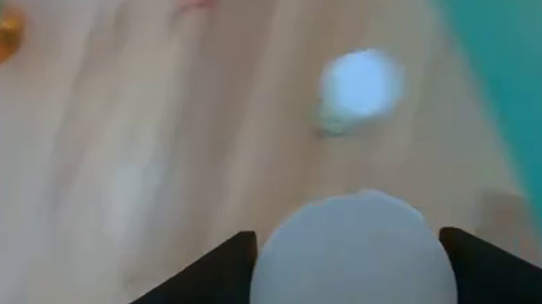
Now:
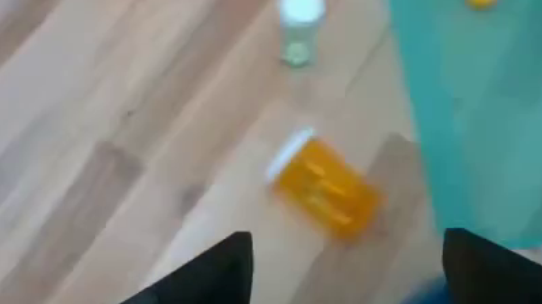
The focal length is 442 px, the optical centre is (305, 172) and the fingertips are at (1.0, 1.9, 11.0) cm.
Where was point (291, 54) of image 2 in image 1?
[329, 121]
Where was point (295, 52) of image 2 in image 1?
[334, 117]
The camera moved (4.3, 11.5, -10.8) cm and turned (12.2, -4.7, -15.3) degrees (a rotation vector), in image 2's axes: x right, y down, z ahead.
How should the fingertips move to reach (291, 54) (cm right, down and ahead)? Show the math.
In image 1: (329, 121)
Lens distortion: small
Without the rotation = (329, 121) rotated by (-12.2, 4.7, 15.3) degrees = (365, 227)
Parallax in y = 227 - 54 = 173 px
Pixels from centre = 227 - 172 = 55 px
Depth = (focal length * move down - pixels from centre * move ahead) / parallax = (442 * 11.5 - 55 * (-10.8)) / 173 = (5083 - (-594)) / 173 = 5677 / 173 = 32.8 cm
Right of the camera = (x - centre x) * depth / focal length = (291 - 305) * 32.8 / 442 = -1.0 cm
Down from the camera = (y - centre y) * depth / focal length = (54 - 172) * 32.8 / 442 = -8.8 cm
Offset = (right, down, depth) - fingertips = (-1.0, -8.8, 32.8) - (1.0, 1.9, 11.0) = (-2.0, -10.7, 21.8) cm
Between the fingers? no
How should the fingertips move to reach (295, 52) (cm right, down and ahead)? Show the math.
In image 1: (334, 117)
Lens distortion: small
Without the rotation = (334, 117) rotated by (-12.2, 4.7, 15.3) degrees = (371, 225)
Parallax in y = 225 - 52 = 173 px
Pixels from centre = 225 - 172 = 53 px
Depth = (focal length * move down - pixels from centre * move ahead) / parallax = (442 * 11.5 - 53 * (-10.8)) / 173 = (5083 - (-572.4)) / 173 = 5655.4 / 173 = 32.7 cm
Right of the camera = (x - centre x) * depth / focal length = (295 - 305) * 32.7 / 442 = -0.7 cm
Down from the camera = (y - centre y) * depth / focal length = (52 - 172) * 32.7 / 442 = -8.9 cm
Offset = (right, down, depth) - fingertips = (-0.7, -8.9, 32.7) - (1.0, 1.9, 11.0) = (-1.7, -10.8, 21.7) cm
Between the fingers? no
